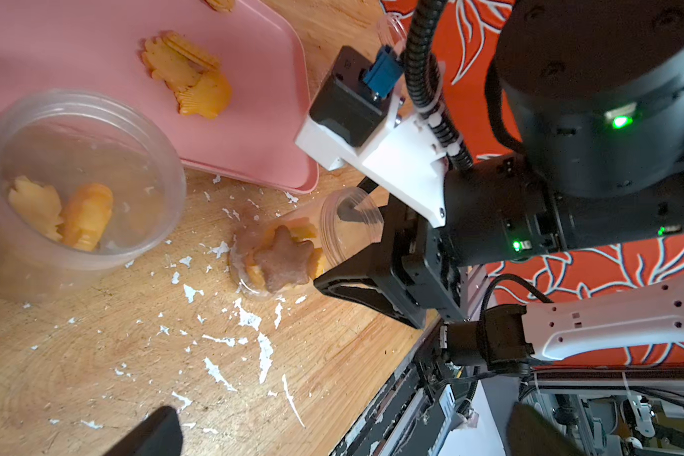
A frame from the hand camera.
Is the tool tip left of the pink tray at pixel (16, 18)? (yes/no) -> no
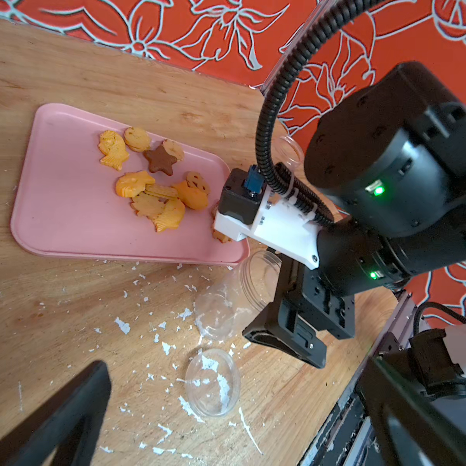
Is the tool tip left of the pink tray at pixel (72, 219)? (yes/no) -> no
